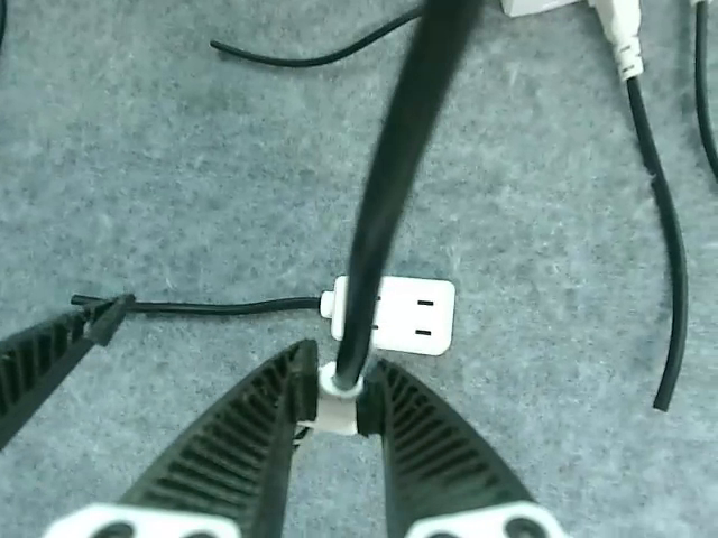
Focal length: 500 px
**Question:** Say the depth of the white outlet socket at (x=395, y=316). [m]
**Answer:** 0.200

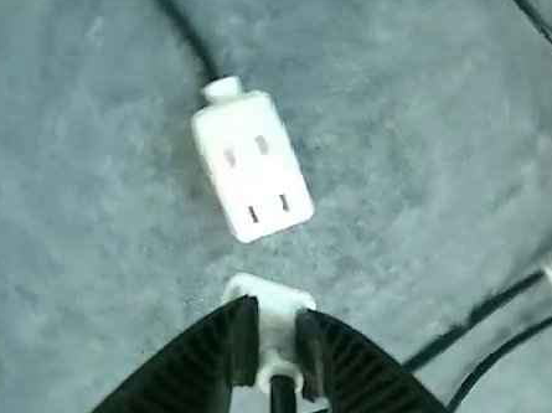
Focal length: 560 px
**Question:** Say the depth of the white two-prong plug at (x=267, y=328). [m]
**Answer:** 0.128

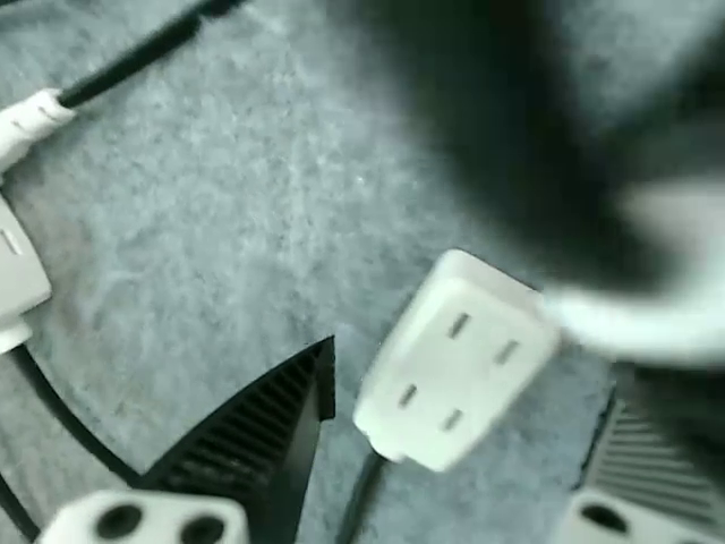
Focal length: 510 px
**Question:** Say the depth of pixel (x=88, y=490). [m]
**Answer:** 0.173

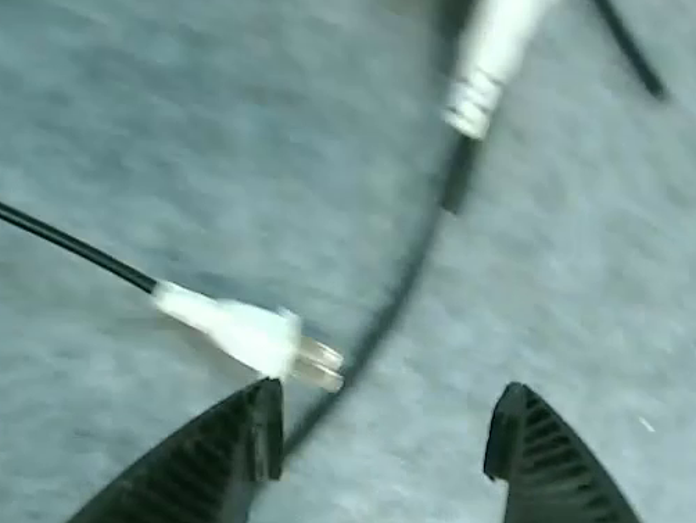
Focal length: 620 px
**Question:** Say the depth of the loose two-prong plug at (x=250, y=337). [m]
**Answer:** 0.170

